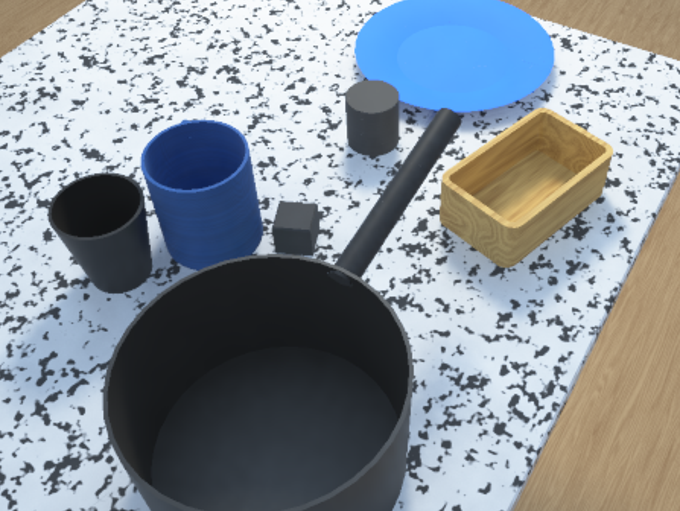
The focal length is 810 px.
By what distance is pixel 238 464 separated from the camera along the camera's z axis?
61.3 centimetres

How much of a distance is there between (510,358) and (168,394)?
0.274 m

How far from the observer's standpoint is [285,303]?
2.088 ft

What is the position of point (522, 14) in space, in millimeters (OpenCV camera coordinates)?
(218, -288, 955)

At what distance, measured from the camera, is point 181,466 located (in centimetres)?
61.5

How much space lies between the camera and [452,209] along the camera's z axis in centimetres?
73.7

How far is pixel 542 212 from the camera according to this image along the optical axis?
0.701m

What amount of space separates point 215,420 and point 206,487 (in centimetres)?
5.5

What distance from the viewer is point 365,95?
0.806 meters

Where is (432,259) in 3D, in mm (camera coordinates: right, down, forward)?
(85, 3, 738)

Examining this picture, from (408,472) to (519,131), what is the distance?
13.79 inches

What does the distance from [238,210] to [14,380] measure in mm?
226

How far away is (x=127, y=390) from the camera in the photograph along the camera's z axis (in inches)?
22.38

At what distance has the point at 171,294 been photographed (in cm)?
58.5

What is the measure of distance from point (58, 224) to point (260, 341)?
7.66 inches

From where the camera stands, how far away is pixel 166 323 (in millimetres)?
597

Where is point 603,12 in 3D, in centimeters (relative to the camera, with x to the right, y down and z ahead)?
(75.5, -69.7, 228.5)
